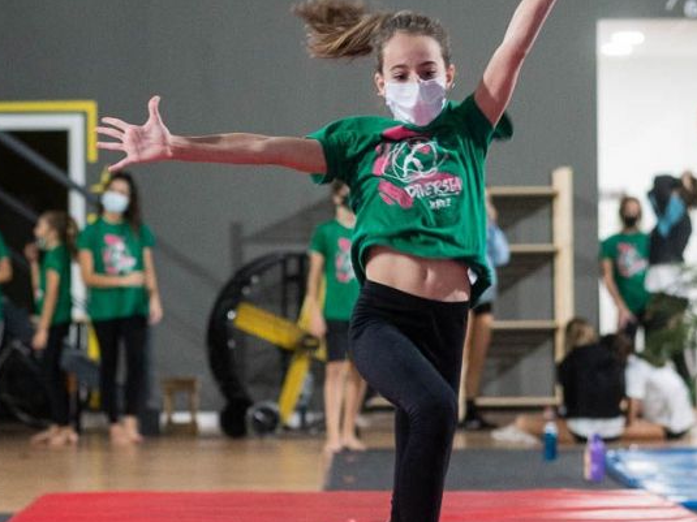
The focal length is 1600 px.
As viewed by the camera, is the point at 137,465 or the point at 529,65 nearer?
the point at 137,465

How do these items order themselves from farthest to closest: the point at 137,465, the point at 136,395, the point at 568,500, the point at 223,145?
1. the point at 136,395
2. the point at 137,465
3. the point at 568,500
4. the point at 223,145

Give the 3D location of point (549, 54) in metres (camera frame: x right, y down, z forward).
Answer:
(1.44, -1.49, 11.54)

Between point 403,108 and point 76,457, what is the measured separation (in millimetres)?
5563

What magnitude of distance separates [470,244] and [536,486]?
3656 millimetres

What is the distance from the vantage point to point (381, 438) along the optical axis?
10.1m

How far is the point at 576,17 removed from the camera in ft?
37.9

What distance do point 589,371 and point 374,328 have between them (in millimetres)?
5702

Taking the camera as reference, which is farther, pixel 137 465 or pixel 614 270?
pixel 614 270

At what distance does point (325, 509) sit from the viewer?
5213mm

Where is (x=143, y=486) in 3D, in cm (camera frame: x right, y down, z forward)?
(-95, 105, 745)

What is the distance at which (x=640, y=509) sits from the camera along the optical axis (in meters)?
5.15

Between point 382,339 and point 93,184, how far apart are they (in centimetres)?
796

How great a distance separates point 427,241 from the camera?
3.65 metres

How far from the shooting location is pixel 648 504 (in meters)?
5.31

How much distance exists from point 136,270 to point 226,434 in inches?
53.6

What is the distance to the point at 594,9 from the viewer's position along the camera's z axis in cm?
1156

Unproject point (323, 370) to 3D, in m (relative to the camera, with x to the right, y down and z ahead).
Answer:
(-0.17, 0.77, 11.30)

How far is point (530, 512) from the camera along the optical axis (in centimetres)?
516

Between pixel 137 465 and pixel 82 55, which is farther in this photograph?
pixel 82 55

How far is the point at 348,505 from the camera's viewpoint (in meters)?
5.31

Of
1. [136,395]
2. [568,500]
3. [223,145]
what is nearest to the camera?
[223,145]

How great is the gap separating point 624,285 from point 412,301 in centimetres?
771
